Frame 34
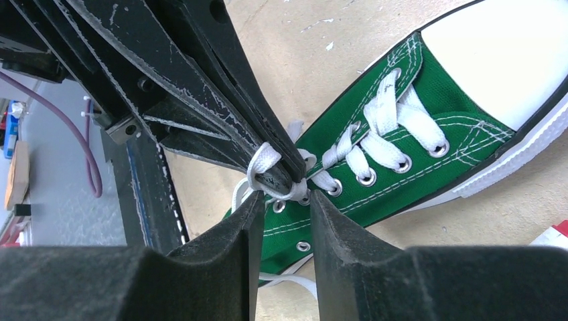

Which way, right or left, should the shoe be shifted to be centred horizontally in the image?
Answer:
Left
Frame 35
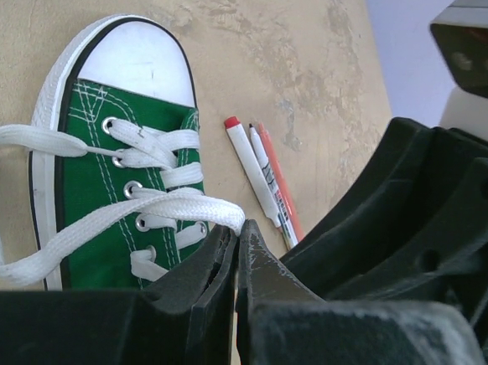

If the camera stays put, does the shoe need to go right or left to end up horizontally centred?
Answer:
Right
